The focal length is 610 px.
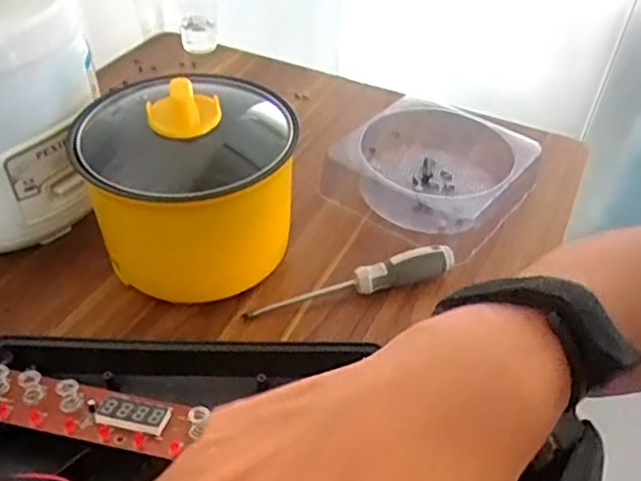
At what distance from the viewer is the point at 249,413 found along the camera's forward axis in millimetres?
185

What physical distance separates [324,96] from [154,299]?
15.52 inches

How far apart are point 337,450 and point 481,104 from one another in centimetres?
223.0

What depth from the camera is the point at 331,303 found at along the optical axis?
0.513 metres

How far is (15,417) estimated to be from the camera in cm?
37.1

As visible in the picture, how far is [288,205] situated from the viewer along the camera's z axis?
53.2cm

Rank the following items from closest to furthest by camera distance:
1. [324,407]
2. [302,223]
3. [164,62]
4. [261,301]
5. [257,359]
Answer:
[324,407], [257,359], [261,301], [302,223], [164,62]

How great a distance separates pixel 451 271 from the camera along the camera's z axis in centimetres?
54.5

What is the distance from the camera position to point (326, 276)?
54.9 centimetres

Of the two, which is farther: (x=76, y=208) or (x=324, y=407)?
(x=76, y=208)

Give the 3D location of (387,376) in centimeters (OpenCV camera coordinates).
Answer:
(1.9, 3.9, 17.6)

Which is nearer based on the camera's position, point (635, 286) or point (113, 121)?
point (635, 286)

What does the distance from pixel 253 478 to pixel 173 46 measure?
0.811 meters

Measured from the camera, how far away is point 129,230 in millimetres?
477

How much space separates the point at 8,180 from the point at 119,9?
0.483m

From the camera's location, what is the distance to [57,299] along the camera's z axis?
513mm

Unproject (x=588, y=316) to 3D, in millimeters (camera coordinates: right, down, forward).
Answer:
(86, 24, 196)

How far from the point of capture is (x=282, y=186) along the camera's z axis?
514 mm

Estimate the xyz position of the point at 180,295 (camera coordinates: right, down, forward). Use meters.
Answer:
(-0.115, 0.045, 0.505)

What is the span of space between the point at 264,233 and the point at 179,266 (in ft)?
0.250

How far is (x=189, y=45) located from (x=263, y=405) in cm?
77.9

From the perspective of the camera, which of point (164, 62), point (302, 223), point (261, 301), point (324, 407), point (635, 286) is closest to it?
point (324, 407)

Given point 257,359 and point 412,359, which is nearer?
point 412,359
